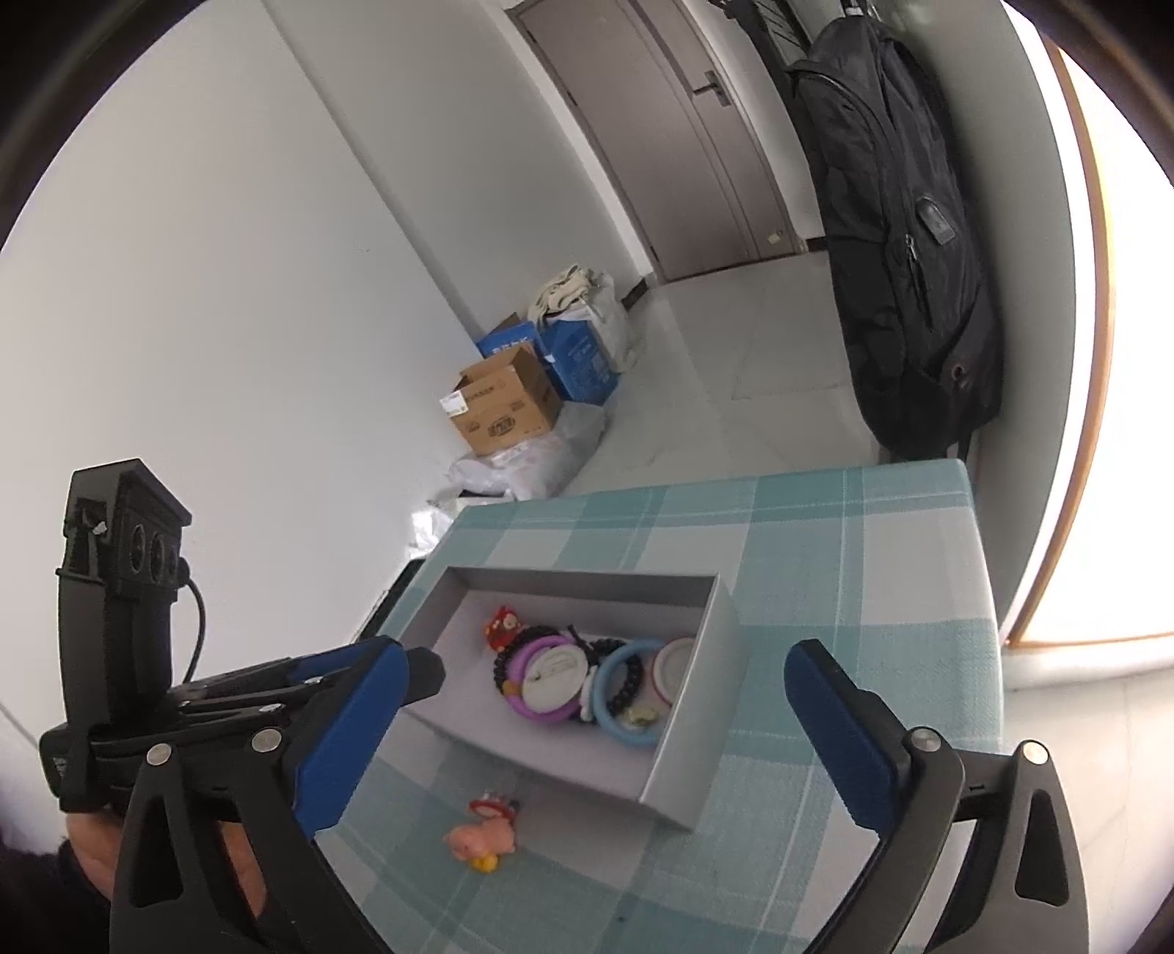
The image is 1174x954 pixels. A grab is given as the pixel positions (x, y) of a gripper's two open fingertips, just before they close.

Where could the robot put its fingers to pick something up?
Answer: [[464, 804], [507, 883]]

